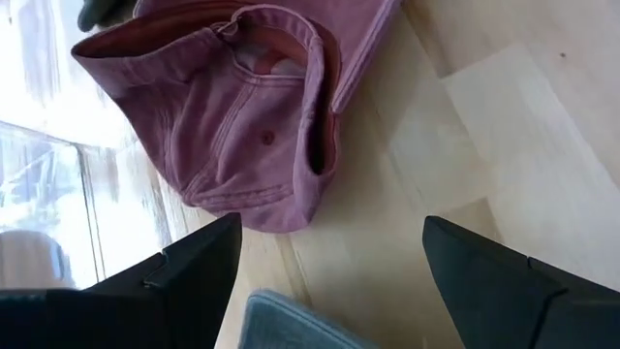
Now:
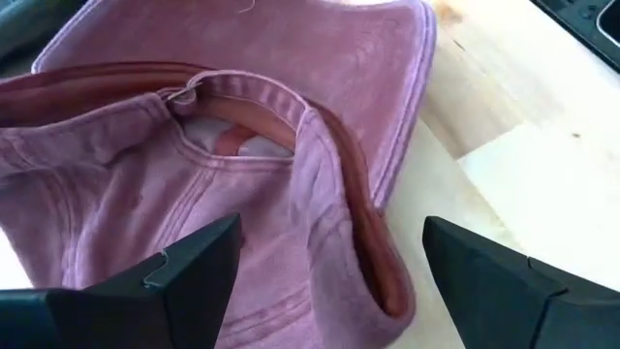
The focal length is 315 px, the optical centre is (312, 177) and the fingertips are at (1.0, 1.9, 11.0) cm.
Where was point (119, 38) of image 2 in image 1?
out of view
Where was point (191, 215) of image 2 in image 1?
[237, 118]
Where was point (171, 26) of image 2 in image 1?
out of view
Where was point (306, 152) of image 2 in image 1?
[310, 72]
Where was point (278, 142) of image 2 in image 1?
[301, 62]
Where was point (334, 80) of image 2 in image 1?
[343, 8]
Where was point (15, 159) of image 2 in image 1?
[131, 77]
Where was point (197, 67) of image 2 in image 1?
[240, 3]
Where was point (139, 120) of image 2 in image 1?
[199, 49]
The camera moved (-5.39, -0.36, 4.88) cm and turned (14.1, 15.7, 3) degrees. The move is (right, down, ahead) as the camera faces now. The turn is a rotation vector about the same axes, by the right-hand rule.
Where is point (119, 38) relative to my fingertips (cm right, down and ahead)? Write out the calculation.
In image 1: out of view, so can't triangulate
Depth ≈ 15.1 cm
Right of the camera ≈ -9.4 cm
Down from the camera ≈ -6.8 cm
From the fingertips = (right, down, depth) − fingertips = (-9.4, -6.8, 15.1) − (1.0, 1.9, 11.0) = (-10.4, -8.7, 4.1) cm
Between the fingers? no
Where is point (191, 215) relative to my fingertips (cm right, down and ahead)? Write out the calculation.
In image 1: (237, 118)
Lens distortion: small
Without the rotation = (237, 118) rotated by (-14.1, -15.7, -3) degrees = (137, 201)
Shift in x = 137 − 191 = -54 px
Pixels from centre = 137 − 312 = -175 px
Depth = (focal length × move right − pixels from centre × move ahead) / shift = (315 × (-5.39) − (-175) × 4.88) / (-54) = (-1697.85 − (-854)) / (-54) = -843.85 / (-54) = 15.6 cm
Right of the camera = (x − centre x) × depth / focal length = (191 − 312) × 15.6 / 315 = -6.0 cm
Down from the camera = (y − centre y) × depth / focal length = (215 − 177) × 15.6 / 315 = 1.9 cm
From the fingertips = (right, down, depth) − fingertips = (-6.0, 1.9, 15.6) − (1.0, 1.9, 11.0) = (-7.0, 0.0, 4.6) cm
Between the fingers? no
